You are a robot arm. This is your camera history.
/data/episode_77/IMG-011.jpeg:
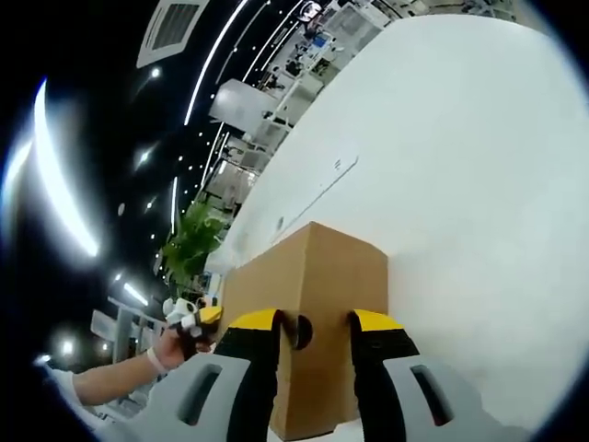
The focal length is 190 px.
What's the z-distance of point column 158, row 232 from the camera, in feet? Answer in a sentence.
From the look of it, point column 158, row 232 is 14.6 ft from the camera.
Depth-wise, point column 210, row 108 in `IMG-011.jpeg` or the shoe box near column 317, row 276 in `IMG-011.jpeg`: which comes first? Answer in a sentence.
Comparing point column 210, row 108 in `IMG-011.jpeg` with the shoe box near column 317, row 276 in `IMG-011.jpeg`, the nearer to the camera is the shoe box near column 317, row 276 in `IMG-011.jpeg`.
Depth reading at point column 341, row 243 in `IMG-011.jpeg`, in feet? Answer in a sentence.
The camera's distance to point column 341, row 243 in `IMG-011.jpeg` comes out to 0.5 ft.
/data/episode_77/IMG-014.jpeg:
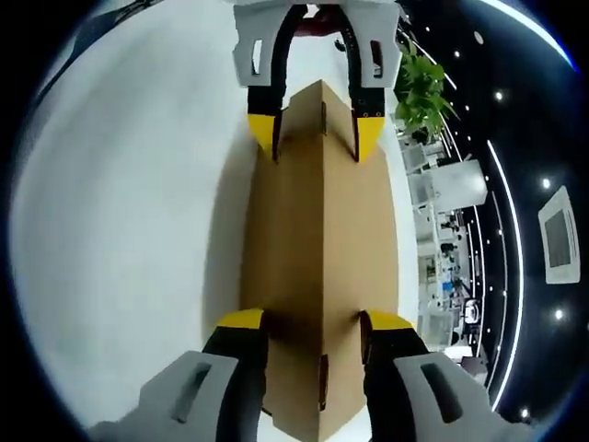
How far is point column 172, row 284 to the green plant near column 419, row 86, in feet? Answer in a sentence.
The 3D distance between point column 172, row 284 and the green plant near column 419, row 86 comes to 2.3 ft.
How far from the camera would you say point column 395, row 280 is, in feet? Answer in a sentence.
The camera's distance to point column 395, row 280 comes out to 0.6 ft.
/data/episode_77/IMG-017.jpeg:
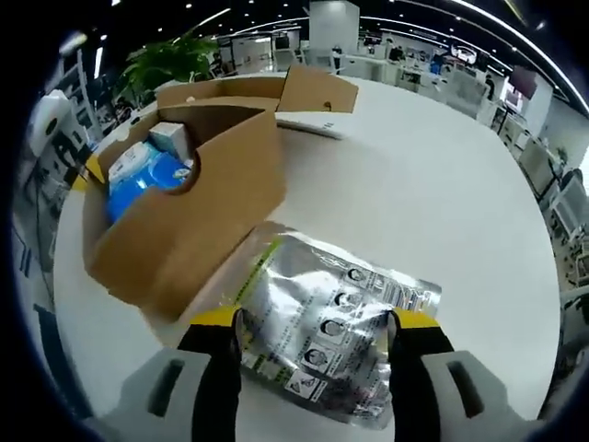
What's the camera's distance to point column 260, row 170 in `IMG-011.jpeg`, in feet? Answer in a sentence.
From the look of it, point column 260, row 170 in `IMG-011.jpeg` is 11.0 ft from the camera.
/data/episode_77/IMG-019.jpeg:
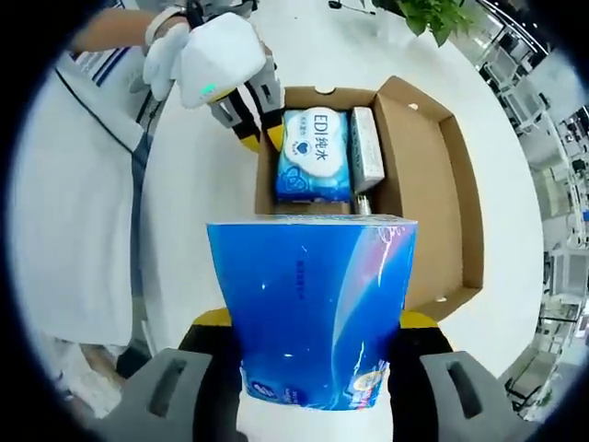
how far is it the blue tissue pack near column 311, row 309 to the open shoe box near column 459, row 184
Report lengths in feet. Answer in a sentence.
The real-world distance between the blue tissue pack near column 311, row 309 and the open shoe box near column 459, row 184 is approximately 1.0 ft.
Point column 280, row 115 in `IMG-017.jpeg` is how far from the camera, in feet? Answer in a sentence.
Looking through the camera, point column 280, row 115 in `IMG-017.jpeg` is about 1.0 ft away.
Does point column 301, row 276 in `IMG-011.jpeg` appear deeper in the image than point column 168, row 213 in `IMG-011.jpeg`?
No.
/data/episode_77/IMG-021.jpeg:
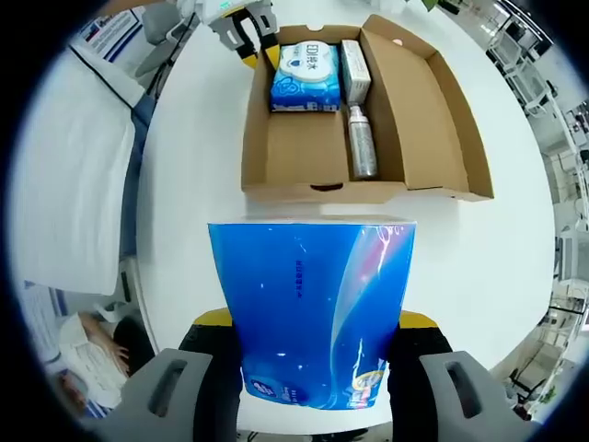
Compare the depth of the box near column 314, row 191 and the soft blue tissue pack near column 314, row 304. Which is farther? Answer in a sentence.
Of the box near column 314, row 191 and the soft blue tissue pack near column 314, row 304, the one farther from the camera is the box.
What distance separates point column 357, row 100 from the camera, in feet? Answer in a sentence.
The camera is separated from point column 357, row 100 by 0.8 ft.
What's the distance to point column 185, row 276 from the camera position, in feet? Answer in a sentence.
The distance from the camera to point column 185, row 276 is 0.8 ft.
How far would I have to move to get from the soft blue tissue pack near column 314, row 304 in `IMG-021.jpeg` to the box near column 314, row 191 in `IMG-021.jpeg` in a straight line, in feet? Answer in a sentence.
The distance separating the soft blue tissue pack near column 314, row 304 in `IMG-021.jpeg` and the box near column 314, row 191 in `IMG-021.jpeg` is roughly 0.4 ft.
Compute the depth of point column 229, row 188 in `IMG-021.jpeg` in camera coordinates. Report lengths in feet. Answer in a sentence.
Point column 229, row 188 in `IMG-021.jpeg` is at a depth of 0.8 ft.
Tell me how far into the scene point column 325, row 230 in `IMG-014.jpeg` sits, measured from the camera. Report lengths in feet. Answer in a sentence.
Relative to the camera, point column 325, row 230 in `IMG-014.jpeg` sits at a depth of 0.3 ft.
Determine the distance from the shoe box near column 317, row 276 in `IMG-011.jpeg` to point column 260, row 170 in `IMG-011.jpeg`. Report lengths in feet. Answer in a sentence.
The direct distance between the shoe box near column 317, row 276 in `IMG-011.jpeg` and point column 260, row 170 in `IMG-011.jpeg` works out to 11.4 ft.
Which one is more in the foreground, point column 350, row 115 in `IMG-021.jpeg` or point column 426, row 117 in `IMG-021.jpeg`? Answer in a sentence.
Of point column 350, row 115 in `IMG-021.jpeg` and point column 426, row 117 in `IMG-021.jpeg`, nearest the camera position is point column 426, row 117 in `IMG-021.jpeg`.
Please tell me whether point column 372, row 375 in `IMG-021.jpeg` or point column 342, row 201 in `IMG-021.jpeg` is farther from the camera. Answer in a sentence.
In terms of distance to the camera, between point column 372, row 375 in `IMG-021.jpeg` and point column 342, row 201 in `IMG-021.jpeg` the larger belongs to point column 342, row 201 in `IMG-021.jpeg`.
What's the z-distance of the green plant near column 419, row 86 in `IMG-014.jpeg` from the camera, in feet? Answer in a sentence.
The green plant near column 419, row 86 in `IMG-014.jpeg` lies at roughly 1.4 ft from the camera.
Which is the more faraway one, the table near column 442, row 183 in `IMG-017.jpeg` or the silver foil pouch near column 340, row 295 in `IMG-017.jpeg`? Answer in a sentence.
Of the pair the table near column 442, row 183 in `IMG-017.jpeg` and the silver foil pouch near column 340, row 295 in `IMG-017.jpeg`, the one farther out is the table.
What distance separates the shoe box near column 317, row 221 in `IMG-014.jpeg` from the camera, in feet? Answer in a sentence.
Looking through the camera, the shoe box near column 317, row 221 in `IMG-014.jpeg` is about 0.4 ft away.
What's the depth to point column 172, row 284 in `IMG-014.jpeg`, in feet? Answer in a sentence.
From the look of it, point column 172, row 284 in `IMG-014.jpeg` is 0.4 ft from the camera.
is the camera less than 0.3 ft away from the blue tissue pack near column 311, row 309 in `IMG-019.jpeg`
Yes.
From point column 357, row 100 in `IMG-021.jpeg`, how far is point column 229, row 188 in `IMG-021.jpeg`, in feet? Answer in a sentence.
Point column 229, row 188 in `IMG-021.jpeg` lies at a distance from point column 357, row 100 in `IMG-021.jpeg` of about 0.8 ft.
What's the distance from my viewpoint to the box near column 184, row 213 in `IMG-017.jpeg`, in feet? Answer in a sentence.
The box near column 184, row 213 in `IMG-017.jpeg` is at a depth of 0.3 ft.
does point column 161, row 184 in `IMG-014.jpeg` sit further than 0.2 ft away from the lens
Yes.
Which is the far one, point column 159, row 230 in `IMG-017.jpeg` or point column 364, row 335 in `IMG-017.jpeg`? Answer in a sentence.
Depth comparison of point column 159, row 230 in `IMG-017.jpeg` and point column 364, row 335 in `IMG-017.jpeg`: the farther is point column 364, row 335 in `IMG-017.jpeg`.
